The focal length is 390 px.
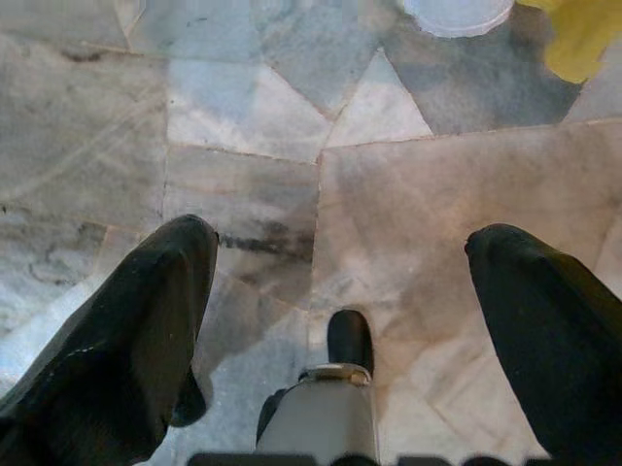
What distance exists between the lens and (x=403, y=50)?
0.639 metres

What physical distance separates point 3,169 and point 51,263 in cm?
20.3

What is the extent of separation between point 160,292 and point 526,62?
2.351 ft

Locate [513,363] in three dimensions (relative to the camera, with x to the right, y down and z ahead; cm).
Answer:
(4.3, 2.9, 8.4)

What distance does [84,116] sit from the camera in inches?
27.64

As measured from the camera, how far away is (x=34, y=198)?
70.1cm

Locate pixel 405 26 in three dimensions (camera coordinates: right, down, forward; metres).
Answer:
(0.153, -0.334, 0.641)

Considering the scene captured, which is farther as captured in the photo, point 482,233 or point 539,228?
point 539,228

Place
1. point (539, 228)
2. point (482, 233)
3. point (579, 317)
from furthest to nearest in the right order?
point (539, 228)
point (482, 233)
point (579, 317)

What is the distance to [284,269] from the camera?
0.638 m

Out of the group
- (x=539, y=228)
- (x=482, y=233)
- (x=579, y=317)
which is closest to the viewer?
(x=579, y=317)

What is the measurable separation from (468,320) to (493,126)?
309mm

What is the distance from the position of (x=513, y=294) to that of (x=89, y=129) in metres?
0.782

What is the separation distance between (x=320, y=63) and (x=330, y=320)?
42.4cm

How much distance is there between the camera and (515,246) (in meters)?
0.086

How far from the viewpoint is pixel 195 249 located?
0.277 feet

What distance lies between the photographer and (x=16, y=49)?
2.401 feet

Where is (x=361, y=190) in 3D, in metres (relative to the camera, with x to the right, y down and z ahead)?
(0.079, -0.063, 0.635)

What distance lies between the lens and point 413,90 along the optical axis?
0.634 m

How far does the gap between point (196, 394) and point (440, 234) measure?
18.48 inches

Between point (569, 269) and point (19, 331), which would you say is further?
point (19, 331)

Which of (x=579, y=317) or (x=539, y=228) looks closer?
(x=579, y=317)

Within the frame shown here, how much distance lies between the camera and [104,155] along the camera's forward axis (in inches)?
27.19
